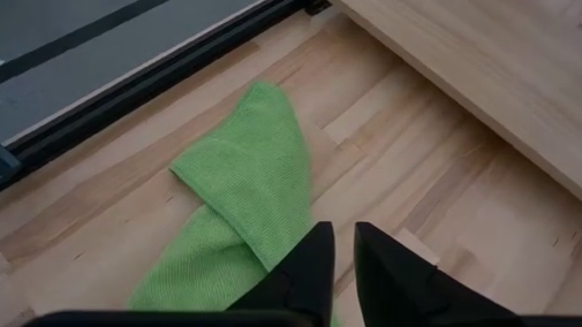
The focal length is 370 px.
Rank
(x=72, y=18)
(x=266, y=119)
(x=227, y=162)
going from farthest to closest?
(x=72, y=18) > (x=266, y=119) > (x=227, y=162)

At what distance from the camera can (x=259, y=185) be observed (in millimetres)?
295

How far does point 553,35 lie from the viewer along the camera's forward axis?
41.1 centimetres

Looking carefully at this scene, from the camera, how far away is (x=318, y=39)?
1.431 feet

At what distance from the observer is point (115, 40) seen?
148.3cm

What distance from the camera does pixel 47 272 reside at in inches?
11.42

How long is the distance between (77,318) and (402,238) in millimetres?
320

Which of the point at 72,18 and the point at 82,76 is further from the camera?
the point at 72,18

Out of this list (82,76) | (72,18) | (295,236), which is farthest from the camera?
(72,18)

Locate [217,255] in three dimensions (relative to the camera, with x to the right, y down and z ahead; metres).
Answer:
(-0.054, 0.068, 0.276)

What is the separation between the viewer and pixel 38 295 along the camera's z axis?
0.925 ft

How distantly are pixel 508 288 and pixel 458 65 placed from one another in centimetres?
21.9

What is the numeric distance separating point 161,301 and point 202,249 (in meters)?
0.044

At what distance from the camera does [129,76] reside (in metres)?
0.366

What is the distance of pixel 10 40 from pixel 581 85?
67.83 inches

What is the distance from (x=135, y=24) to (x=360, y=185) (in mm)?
1481

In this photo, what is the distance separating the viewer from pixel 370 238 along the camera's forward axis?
0.297 feet

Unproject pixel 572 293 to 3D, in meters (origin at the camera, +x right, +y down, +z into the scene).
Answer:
(0.255, 0.118, 0.316)

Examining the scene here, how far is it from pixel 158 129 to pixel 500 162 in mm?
346

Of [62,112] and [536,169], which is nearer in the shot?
[62,112]

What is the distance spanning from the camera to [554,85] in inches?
14.64

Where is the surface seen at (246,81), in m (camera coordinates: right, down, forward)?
(-0.046, -0.085, 0.396)

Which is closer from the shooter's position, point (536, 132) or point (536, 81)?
point (536, 132)
